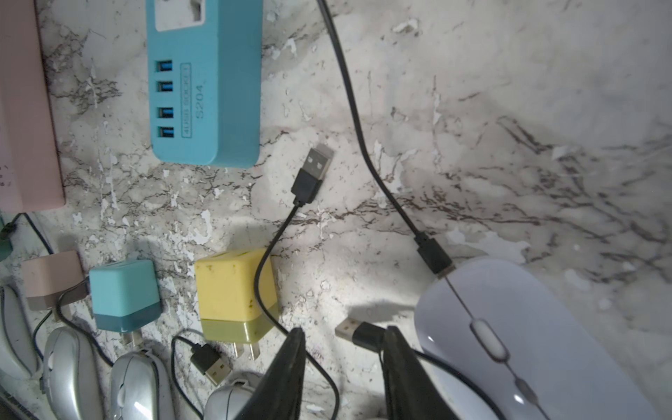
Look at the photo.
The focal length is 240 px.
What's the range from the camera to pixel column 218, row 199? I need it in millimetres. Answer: 159
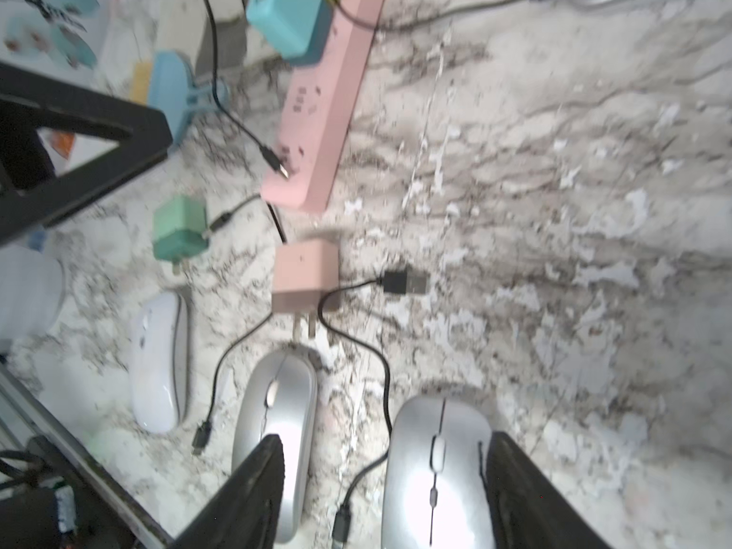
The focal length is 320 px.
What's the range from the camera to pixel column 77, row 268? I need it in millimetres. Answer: 396
